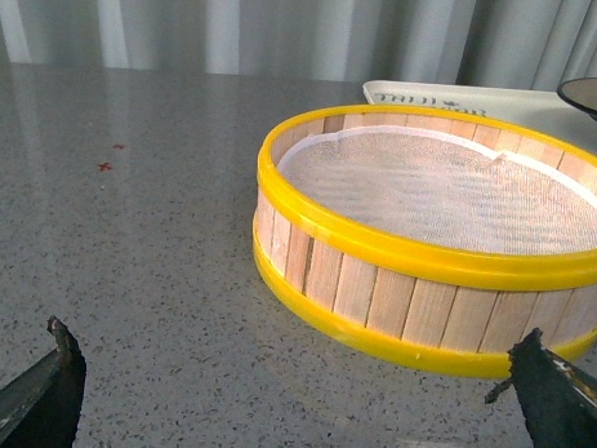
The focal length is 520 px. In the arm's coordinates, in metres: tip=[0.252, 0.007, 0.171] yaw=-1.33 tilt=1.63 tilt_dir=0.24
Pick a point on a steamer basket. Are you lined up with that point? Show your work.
Steamer basket: at (417, 304)
Where the gripper would land, going straight down: below the image
Offset right in the image ≈ 0.072 m
Offset up in the image ≈ 0.119 m
Image right, in the arm's axes = (cos(yaw), sin(yaw)) = (cos(-1.33), sin(-1.33)) = (0.238, -0.971)
Image up, in the arm's axes = (-sin(yaw), cos(yaw)) = (0.971, 0.238)
Move = offset right × image right + offset up × image up = 0.072 × (0.238, -0.971) + 0.119 × (0.971, 0.238) = (0.133, -0.042) m
New position = tip + move = (0.252, 0.007) + (0.133, -0.042) = (0.385, -0.035) m
Length of the move = √(0.133² + (-0.042)²) = 0.139 m
Lined up (within 0.02 m)? 0.139 ≥ 0.02, so no
